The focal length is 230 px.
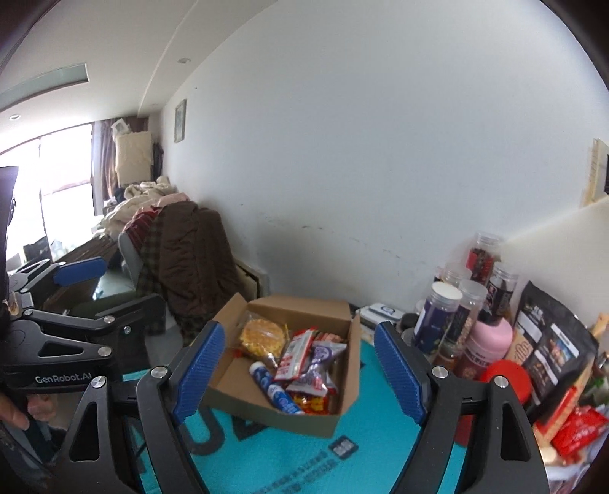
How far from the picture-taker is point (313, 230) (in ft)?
2.54

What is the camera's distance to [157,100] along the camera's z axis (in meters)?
1.78

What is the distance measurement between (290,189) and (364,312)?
1.606ft

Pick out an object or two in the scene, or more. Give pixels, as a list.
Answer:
- black pouch [548,342]

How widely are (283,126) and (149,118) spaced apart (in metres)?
2.87

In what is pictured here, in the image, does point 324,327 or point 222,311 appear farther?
point 324,327

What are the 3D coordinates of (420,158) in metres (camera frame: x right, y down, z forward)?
(0.280, -0.236, 0.459)

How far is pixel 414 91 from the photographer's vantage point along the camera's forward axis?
40.6 cm

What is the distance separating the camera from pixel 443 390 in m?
0.07

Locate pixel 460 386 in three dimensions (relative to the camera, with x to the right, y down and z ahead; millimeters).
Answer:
(62, 49, 65)

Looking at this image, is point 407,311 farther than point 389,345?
Yes

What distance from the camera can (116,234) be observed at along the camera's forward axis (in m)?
1.42

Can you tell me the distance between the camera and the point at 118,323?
9.5 centimetres

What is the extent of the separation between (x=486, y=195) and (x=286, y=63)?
80.8 centimetres

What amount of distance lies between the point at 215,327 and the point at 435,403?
0.336ft

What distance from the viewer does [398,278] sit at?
0.58 meters

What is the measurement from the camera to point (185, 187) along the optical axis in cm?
170.4

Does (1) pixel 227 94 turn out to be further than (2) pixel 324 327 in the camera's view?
Yes
